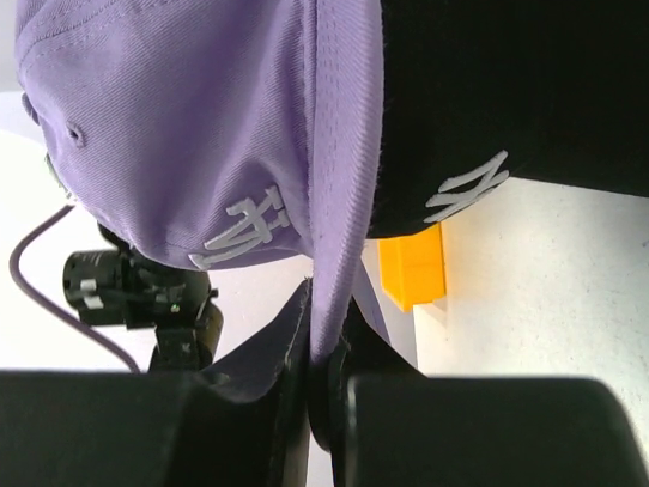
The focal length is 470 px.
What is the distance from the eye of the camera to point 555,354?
0.337m

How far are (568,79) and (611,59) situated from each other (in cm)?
1.4

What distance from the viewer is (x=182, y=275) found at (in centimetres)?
43.1

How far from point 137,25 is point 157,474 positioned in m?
0.125

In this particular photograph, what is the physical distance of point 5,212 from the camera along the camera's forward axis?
97.7 cm

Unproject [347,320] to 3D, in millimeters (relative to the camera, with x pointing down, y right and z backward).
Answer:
(17, 5, -106)

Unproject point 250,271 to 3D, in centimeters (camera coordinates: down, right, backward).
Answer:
(5.6, -14.9, -96.8)

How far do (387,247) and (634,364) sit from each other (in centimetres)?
62.0

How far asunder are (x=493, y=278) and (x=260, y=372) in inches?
16.27

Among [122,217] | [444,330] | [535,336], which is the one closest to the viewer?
[122,217]

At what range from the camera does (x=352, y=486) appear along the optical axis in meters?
0.029

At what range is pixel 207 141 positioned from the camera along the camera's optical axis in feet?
0.477

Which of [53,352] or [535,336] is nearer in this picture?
[535,336]

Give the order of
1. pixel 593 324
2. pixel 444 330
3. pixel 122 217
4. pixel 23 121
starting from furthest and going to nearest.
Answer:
pixel 23 121 → pixel 444 330 → pixel 593 324 → pixel 122 217

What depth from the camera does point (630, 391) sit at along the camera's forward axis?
0.822ft

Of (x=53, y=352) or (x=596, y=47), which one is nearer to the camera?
(x=596, y=47)

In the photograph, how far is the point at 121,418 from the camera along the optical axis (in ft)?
0.106

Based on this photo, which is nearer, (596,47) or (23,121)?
(596,47)

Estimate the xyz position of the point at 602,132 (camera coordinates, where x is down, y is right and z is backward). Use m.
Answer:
(-0.038, 0.096, -0.156)

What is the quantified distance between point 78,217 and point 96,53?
3.122ft

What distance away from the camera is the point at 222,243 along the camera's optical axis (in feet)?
0.540

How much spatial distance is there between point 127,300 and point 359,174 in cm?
40.3

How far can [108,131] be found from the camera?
14.0 centimetres
